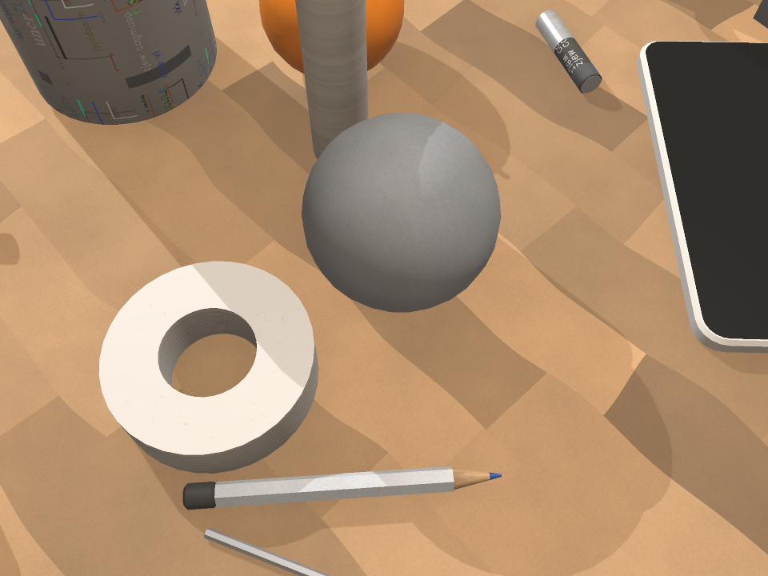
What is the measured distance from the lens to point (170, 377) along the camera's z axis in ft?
0.844

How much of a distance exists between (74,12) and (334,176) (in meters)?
0.117

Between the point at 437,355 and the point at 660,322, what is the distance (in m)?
0.082

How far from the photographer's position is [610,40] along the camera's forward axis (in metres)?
0.346

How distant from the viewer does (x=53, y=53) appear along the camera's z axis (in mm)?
280

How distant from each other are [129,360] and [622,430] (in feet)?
0.536

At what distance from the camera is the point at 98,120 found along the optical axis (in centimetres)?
31.0

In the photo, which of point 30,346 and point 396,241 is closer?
point 396,241

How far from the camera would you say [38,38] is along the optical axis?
27.5 centimetres

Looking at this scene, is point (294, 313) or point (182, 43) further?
point (182, 43)

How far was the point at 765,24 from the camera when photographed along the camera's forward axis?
350 millimetres

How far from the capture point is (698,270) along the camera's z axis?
0.896 ft

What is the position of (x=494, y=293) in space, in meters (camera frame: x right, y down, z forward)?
(0.041, 0.002, 0.278)

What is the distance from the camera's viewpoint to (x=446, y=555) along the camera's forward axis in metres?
0.231

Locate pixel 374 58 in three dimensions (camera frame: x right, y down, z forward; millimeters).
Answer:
(-4, -95, 310)

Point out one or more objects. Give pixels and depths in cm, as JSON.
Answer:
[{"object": "pencil", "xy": [330, 486], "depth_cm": 23.4}, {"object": "ball", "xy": [401, 212], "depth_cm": 22.2}]

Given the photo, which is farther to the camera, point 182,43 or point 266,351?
point 182,43

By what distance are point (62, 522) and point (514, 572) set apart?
0.462ft
